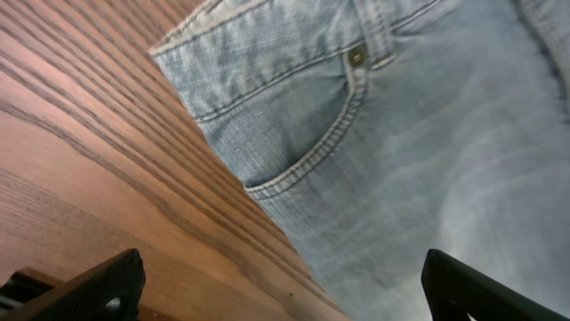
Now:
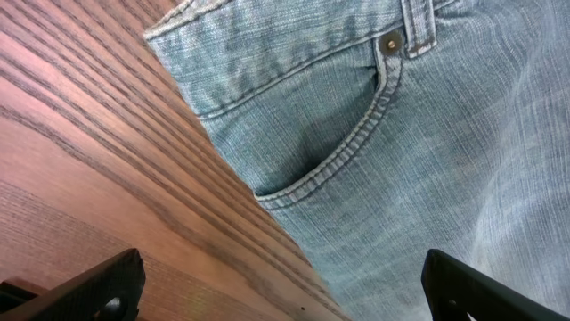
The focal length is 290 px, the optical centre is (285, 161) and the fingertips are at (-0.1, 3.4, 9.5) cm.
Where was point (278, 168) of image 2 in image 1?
[265, 163]
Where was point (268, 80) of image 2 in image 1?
[254, 88]
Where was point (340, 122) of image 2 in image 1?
[318, 123]
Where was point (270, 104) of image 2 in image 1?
[256, 108]
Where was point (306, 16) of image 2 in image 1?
[284, 36]
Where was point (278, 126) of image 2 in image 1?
[264, 127]
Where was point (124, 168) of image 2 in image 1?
[129, 165]
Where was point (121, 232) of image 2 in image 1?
[125, 224]
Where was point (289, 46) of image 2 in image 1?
[271, 60]
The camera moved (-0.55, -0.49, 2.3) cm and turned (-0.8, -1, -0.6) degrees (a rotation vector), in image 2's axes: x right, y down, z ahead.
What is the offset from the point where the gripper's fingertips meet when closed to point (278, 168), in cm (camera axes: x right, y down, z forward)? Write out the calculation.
Match in image 1: (265, 163)
Lens distortion: small
Without the rotation = (265, 163) rotated by (0.8, 1, 0.6) degrees = (270, 159)
Shift in y = 159 - 168 = -9 px, too small to triangulate
Estimated depth ≈ 15.7 cm
Right of the camera = (x - centre x) · depth / focal length = (278 - 285) · 15.7 / 290 = -0.4 cm
Down from the camera = (y - centre y) · depth / focal length = (168 - 161) · 15.7 / 290 = 0.4 cm
Offset = (right, down, depth) - fingertips = (-0.4, 0.4, 15.7) - (-0.1, 3.4, 9.5) = (-0.3, -3.0, 6.2) cm
Between the fingers? no
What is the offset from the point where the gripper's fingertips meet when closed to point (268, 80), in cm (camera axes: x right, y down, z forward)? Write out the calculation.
Match in image 1: (254, 88)
Lens distortion: small
Without the rotation = (254, 88) rotated by (0.8, 1, 0.6) degrees = (260, 84)
Shift in x = 260 - 268 = -8 px, too small to triangulate
Estimated depth ≈ 13.7 cm
Right of the camera = (x - centre x) · depth / focal length = (268 - 285) · 13.7 / 290 = -0.8 cm
Down from the camera = (y - centre y) · depth / focal length = (80 - 161) · 13.7 / 290 = -3.8 cm
Offset = (right, down, depth) - fingertips = (-0.8, -3.8, 13.7) - (-0.1, 3.4, 9.5) = (-0.7, -7.2, 4.2) cm
Between the fingers? no
